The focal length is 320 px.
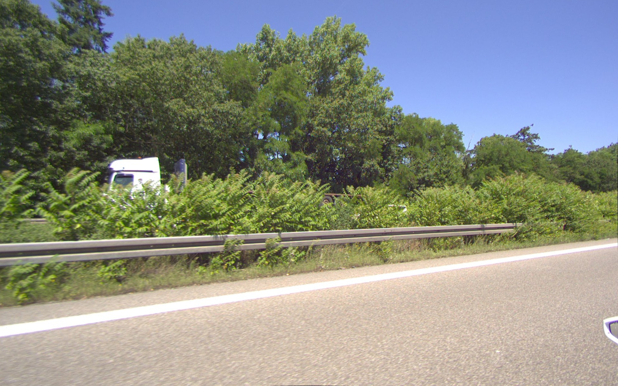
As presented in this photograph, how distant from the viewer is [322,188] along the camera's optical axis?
766cm

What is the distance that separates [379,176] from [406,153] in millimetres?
10294

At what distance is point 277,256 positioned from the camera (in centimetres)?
643

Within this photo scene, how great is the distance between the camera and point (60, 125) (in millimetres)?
26163

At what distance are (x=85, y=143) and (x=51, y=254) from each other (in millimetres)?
25394

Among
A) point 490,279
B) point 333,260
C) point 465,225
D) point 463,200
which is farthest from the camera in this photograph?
point 463,200

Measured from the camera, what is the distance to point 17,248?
442 centimetres

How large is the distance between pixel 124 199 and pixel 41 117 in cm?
2735

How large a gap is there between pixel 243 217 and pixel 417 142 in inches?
2128

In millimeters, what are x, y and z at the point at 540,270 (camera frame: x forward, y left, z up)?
(6822, -4943, -1547)

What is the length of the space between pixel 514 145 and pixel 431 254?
59.5 metres

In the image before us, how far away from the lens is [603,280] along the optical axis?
5968 mm

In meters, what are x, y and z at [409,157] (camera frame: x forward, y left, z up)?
(49.20, -15.30, 5.64)

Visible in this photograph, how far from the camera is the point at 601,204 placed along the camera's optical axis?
1498cm

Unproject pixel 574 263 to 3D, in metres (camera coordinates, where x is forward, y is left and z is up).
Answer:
(7.54, -6.26, -1.57)

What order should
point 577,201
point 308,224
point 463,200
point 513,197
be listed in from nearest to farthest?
point 308,224, point 463,200, point 513,197, point 577,201

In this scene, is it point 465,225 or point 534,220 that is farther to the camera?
point 534,220

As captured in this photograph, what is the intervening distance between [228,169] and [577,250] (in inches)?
407

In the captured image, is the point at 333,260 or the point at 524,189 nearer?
the point at 333,260

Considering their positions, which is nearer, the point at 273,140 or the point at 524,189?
the point at 524,189

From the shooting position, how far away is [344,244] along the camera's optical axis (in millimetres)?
7636

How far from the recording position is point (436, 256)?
8023 millimetres

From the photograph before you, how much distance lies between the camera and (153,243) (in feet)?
17.6
